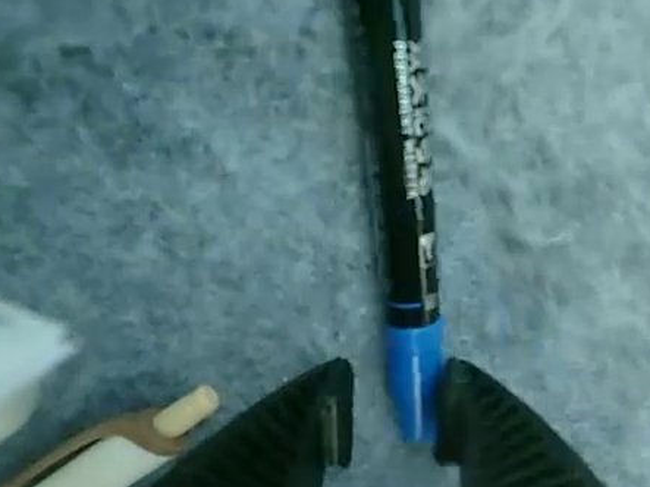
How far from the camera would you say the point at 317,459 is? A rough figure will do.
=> 4 inches.
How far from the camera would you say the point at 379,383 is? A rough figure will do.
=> 5 inches.
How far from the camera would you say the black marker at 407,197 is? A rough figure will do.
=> 4 inches.
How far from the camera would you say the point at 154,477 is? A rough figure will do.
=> 5 inches.
